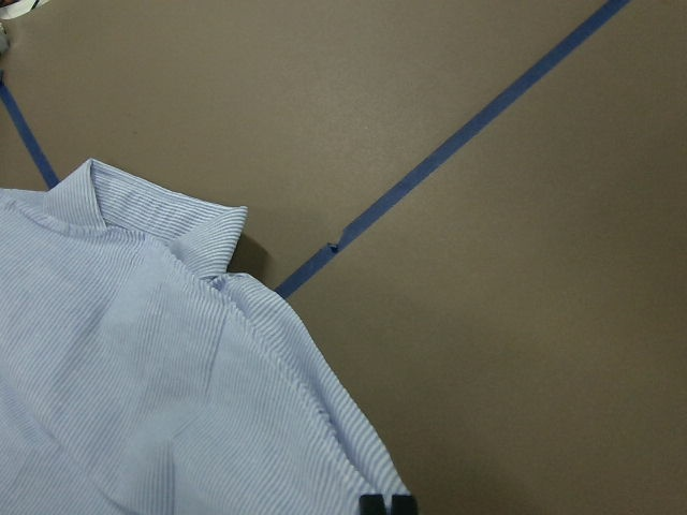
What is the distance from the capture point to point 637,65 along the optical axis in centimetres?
28.4

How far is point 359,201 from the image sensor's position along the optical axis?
0.994 feet

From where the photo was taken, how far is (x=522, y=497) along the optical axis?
225 millimetres

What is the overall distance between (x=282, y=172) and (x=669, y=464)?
259 mm

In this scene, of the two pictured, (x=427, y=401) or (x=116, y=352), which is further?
(x=116, y=352)

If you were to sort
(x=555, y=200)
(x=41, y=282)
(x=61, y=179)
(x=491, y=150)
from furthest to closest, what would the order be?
(x=61, y=179) > (x=41, y=282) > (x=491, y=150) > (x=555, y=200)

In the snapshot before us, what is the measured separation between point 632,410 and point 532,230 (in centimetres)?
9.9

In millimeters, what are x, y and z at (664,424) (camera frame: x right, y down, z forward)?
(143, 75, 220)

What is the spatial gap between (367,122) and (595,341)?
0.186m

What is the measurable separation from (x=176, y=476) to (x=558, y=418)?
7.42 inches

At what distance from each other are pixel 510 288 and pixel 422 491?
11.0 centimetres

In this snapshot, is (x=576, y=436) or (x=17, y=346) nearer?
(x=576, y=436)

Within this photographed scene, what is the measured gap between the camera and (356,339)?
0.273 m

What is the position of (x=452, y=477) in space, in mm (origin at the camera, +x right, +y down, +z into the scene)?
(51, 106, 236)

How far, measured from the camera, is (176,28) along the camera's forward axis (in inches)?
16.14

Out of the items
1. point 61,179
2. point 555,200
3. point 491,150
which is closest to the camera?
point 555,200

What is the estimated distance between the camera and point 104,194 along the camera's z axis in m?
0.334

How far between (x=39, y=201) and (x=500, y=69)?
0.332 metres

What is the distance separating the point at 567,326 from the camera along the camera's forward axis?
245 mm

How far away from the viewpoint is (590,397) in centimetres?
23.2

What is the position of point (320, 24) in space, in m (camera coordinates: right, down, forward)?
(-0.018, -0.171, 0.366)

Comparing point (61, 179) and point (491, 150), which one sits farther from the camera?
point (61, 179)

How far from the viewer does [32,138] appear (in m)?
0.410
